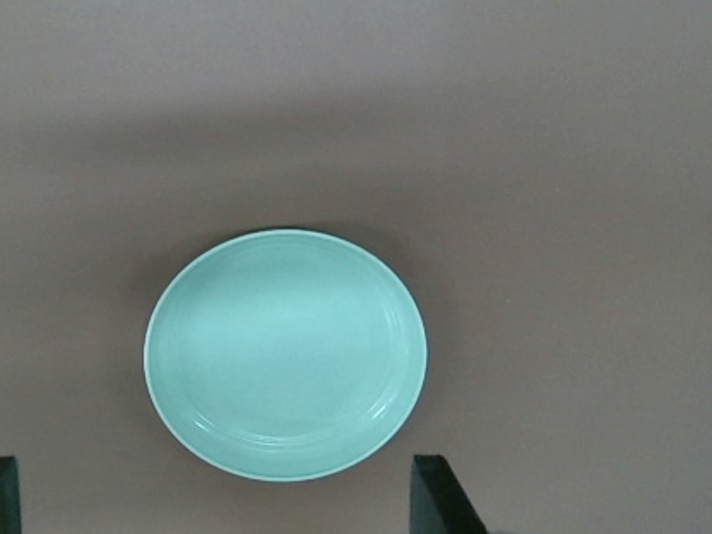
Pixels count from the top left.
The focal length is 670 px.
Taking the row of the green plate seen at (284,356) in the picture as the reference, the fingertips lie below it.
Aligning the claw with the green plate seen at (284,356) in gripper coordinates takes 2.9 cm to the right and 6.6 cm down.
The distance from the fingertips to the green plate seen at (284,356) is 32.4 cm.
